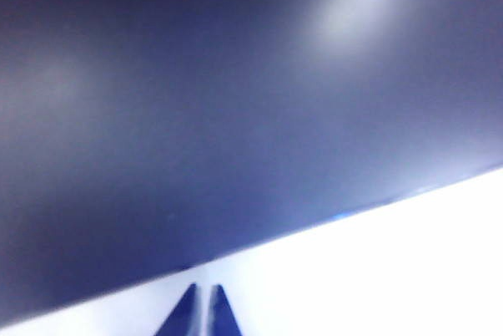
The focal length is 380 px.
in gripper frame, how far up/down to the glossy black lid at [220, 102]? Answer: 37mm up
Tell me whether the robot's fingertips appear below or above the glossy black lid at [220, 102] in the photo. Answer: Below
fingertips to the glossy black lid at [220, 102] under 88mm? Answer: Yes
